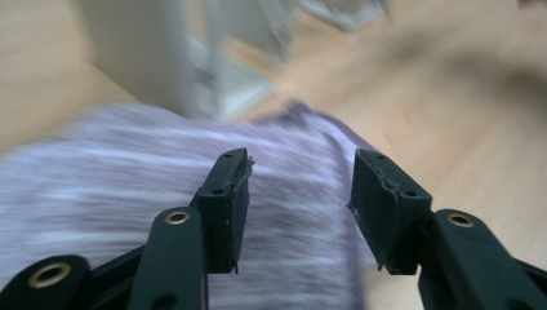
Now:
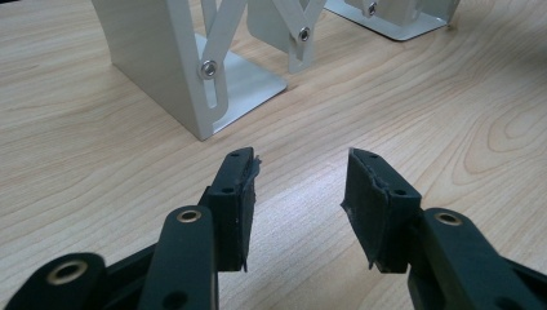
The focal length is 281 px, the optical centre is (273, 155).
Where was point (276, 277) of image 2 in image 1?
hidden
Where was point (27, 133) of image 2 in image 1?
out of view
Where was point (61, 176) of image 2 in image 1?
[2, 151]
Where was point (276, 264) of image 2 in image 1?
hidden
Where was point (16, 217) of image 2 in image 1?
out of view
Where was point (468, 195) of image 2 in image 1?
hidden
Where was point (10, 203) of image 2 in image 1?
out of view
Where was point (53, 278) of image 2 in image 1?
on the gripper
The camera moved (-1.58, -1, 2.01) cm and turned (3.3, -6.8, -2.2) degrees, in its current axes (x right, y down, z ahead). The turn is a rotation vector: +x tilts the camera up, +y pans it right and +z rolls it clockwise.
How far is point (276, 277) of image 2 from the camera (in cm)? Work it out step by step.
In image 1: hidden, so can't triangulate
Estimated depth ≈ 12.5 cm
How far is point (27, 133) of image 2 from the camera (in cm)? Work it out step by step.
In image 1: out of view, so can't triangulate
Estimated depth ≈ 18.4 cm
